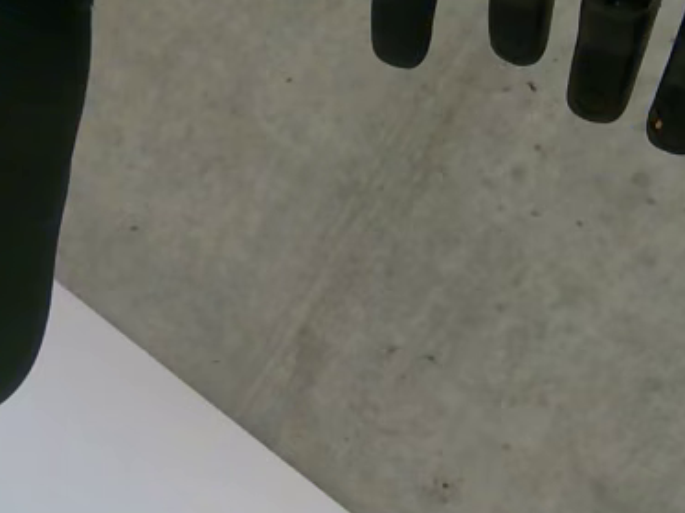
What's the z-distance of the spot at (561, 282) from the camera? 63.4 centimetres
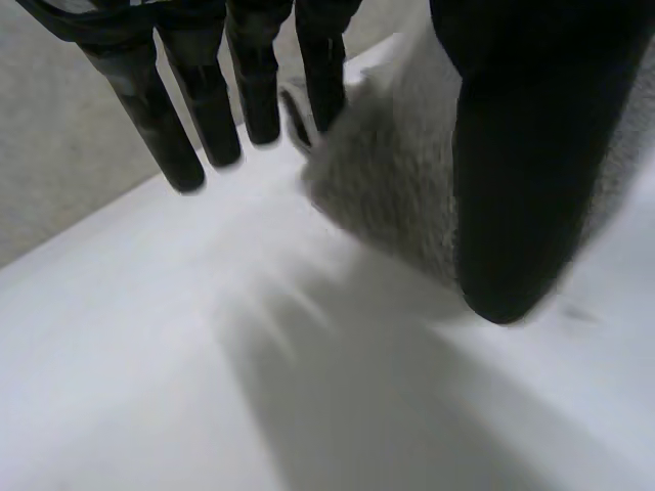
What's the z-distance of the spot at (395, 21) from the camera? 81.2 centimetres
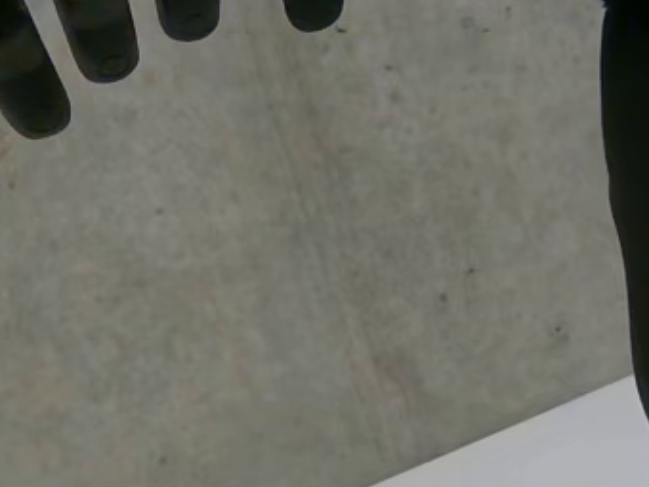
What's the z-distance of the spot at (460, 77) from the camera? 74.8 centimetres
